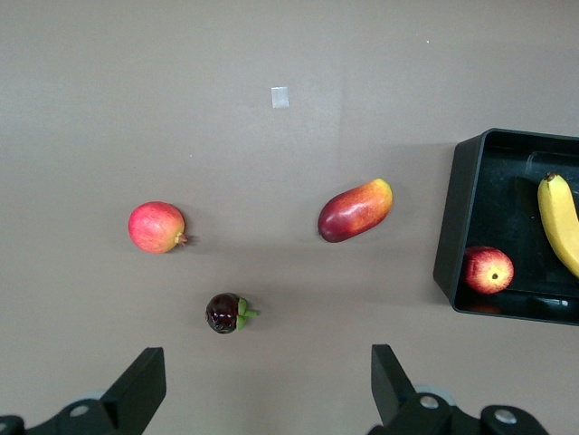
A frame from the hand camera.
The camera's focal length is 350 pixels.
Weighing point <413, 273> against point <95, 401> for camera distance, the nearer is point <95, 401>.
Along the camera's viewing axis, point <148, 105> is 20.9 inches out.
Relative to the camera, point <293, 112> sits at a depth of 20.6 inches.
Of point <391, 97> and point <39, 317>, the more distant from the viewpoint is point <39, 317>.
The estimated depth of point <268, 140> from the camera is 20.9 inches.
